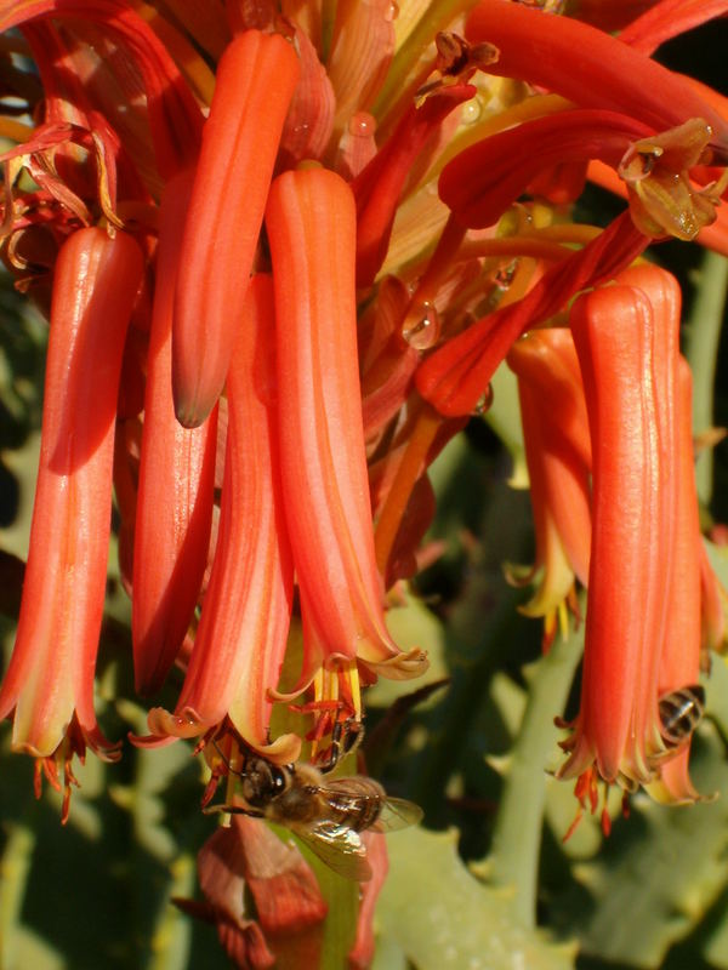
I'd like to know which is nearer the camera: the drooping flower at pixel (324, 429) or the honey bee at pixel (322, 810).
(a) the honey bee (b) the drooping flower
Answer:
b
Tell me the distance from the viewpoint to the spot at pixel (273, 86).
(a) 131mm (b) 587mm (c) 215mm (d) 356mm
Answer:
a
Find the real distance, not the image one, between the honey bee at pixel (322, 810) and the red-orange flower tube at pixel (684, 541).
(a) 24mm (b) 35mm
Answer:
b
Let me know the depth of the red-orange flower tube at pixel (684, 541).
(a) 315mm (b) 32mm (c) 146mm (d) 68mm
Answer:
c
Tell me the distance between the spot at pixel (302, 109) and the drooping flower at pixel (324, 429).
(a) 45mm (b) 14mm (c) 25mm (d) 80mm
Answer:
c
